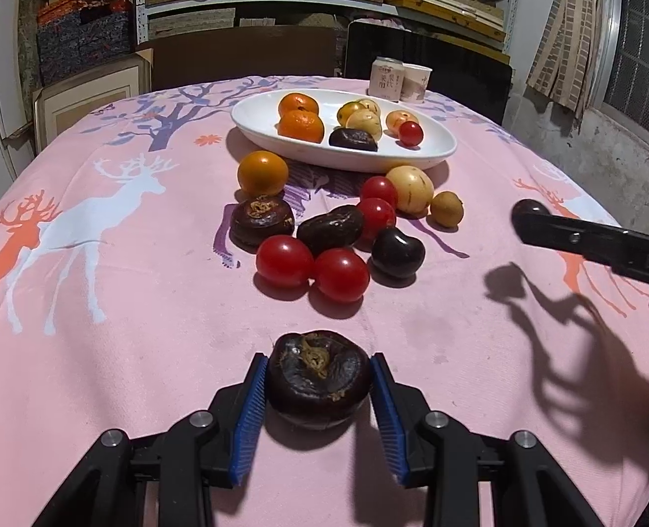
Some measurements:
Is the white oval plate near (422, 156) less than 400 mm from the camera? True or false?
True.
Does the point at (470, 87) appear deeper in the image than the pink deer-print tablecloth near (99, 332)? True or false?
True.
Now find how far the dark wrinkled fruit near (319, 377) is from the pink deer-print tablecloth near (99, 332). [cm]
About 11.5 cm.
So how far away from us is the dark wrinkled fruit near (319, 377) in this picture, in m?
About 0.104 m.
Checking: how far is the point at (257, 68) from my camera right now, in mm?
About 1151 mm.
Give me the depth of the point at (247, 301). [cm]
About 16.0 cm.
